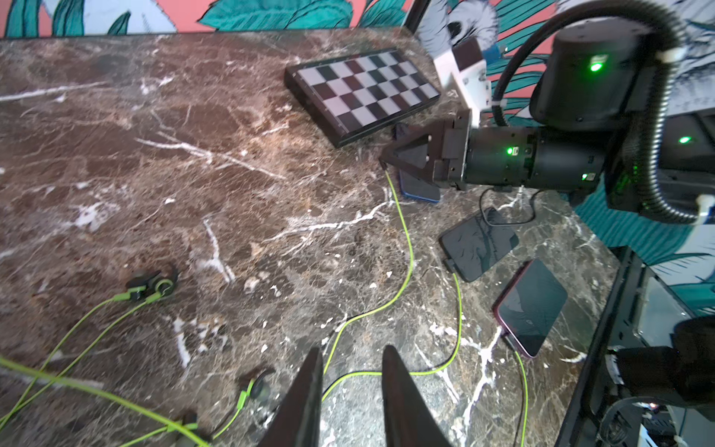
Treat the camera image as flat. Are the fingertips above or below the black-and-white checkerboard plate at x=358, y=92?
below
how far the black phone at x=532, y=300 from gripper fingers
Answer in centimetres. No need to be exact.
39
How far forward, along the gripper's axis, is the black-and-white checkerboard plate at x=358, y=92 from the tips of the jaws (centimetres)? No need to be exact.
40
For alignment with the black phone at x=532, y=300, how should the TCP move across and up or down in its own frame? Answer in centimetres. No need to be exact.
27 to the right, 18 down
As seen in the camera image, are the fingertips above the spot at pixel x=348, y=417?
yes
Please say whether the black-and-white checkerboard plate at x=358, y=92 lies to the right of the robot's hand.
yes
